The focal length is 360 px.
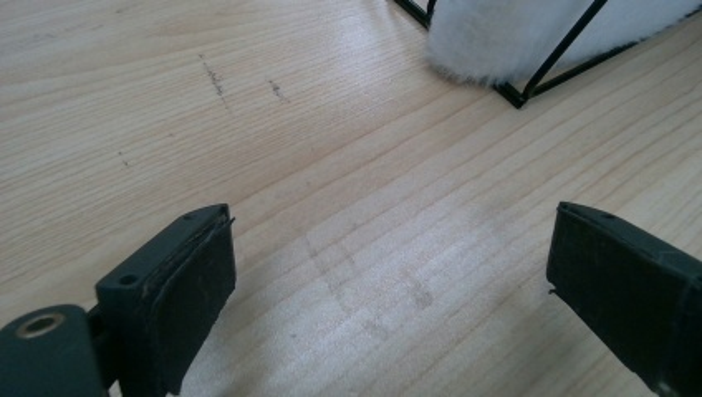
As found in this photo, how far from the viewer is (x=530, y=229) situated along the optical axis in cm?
11.9

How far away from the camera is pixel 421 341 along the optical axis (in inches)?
4.02

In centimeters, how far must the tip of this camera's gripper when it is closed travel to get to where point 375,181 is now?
2.1

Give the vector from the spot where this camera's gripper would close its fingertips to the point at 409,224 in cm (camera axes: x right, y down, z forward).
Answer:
(1.0, 0.1, 0.7)

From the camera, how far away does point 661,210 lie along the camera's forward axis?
12.2 centimetres

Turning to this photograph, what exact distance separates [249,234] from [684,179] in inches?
6.12

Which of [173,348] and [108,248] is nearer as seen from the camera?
[173,348]

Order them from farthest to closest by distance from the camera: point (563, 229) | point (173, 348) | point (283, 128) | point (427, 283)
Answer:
point (283, 128), point (427, 283), point (563, 229), point (173, 348)

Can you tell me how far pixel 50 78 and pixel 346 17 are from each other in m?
0.136

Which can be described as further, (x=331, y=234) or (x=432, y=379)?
(x=331, y=234)

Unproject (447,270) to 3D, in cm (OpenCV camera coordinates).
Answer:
(3.0, 2.2, 11.2)

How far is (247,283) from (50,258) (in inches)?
2.58

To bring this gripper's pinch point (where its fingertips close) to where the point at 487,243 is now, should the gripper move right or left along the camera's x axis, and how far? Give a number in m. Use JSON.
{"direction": "right", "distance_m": 0.035}

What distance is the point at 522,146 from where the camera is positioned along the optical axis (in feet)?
0.448

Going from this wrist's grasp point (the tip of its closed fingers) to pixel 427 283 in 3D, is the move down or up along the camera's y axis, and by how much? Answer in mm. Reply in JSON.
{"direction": "down", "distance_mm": 19}

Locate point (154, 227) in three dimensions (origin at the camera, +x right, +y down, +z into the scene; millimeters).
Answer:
(-66, 10, 121)

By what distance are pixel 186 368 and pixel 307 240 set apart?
0.180 feet

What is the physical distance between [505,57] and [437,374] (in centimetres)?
11.5

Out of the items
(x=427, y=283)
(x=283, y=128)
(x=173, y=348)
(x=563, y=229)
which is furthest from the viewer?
(x=283, y=128)

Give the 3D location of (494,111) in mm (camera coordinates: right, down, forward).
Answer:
(58, -35, 146)

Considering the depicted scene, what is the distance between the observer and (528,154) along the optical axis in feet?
0.442

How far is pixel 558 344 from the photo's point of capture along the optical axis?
0.101 meters

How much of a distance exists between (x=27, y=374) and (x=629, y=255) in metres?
0.099

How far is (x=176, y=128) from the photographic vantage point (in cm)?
14.2

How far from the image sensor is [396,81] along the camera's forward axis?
0.154m

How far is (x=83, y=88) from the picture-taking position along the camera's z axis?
6.02 inches

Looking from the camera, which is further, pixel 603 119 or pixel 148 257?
pixel 603 119
